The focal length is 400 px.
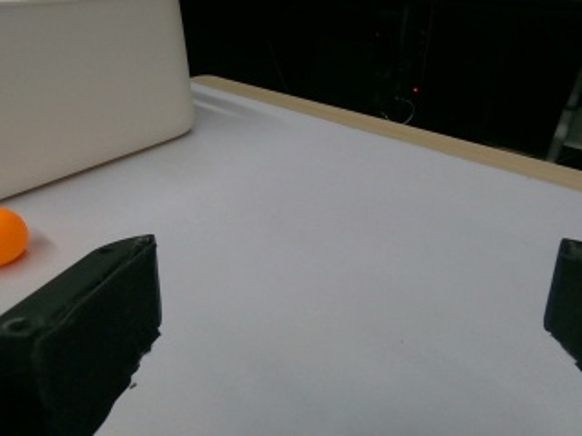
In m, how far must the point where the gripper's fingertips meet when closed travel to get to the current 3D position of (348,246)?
0.16

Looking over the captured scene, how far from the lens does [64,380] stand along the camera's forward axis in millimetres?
53

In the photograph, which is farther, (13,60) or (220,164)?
(220,164)

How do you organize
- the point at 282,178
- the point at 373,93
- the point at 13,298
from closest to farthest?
1. the point at 13,298
2. the point at 282,178
3. the point at 373,93

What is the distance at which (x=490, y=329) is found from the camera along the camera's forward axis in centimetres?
20.2

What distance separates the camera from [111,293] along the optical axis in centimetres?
6.2

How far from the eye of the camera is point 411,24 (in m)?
1.36

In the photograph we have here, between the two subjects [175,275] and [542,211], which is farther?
[542,211]

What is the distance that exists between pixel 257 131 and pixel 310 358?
30.9 cm

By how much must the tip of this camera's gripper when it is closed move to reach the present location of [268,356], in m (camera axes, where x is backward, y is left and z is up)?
(-0.091, 0.026, -0.065)

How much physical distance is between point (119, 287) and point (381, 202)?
0.885ft

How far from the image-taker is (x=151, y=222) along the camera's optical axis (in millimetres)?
313

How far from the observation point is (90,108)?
1.192 ft

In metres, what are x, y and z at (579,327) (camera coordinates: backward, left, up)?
(-0.073, -0.056, -0.021)

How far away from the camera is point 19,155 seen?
338 mm

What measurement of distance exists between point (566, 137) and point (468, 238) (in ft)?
4.14

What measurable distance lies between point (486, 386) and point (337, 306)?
8.5 centimetres

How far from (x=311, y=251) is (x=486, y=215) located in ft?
0.44

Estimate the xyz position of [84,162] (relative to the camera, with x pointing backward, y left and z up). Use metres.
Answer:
(-0.378, 0.192, 0.052)

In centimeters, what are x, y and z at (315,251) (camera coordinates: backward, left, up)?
(-26.8, -1.7, -2.3)

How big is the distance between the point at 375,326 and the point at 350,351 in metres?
0.02

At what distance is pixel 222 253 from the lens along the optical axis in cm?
27.5

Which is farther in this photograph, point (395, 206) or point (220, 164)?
point (220, 164)

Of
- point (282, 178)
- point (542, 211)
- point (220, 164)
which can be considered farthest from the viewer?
point (220, 164)

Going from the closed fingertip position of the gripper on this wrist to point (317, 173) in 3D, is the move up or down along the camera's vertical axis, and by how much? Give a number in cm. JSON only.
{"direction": "up", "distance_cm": 4.7}

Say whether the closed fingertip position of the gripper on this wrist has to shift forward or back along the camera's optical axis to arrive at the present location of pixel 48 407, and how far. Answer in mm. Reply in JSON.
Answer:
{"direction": "back", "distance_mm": 61}

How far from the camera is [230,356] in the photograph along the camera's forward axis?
0.671 feet
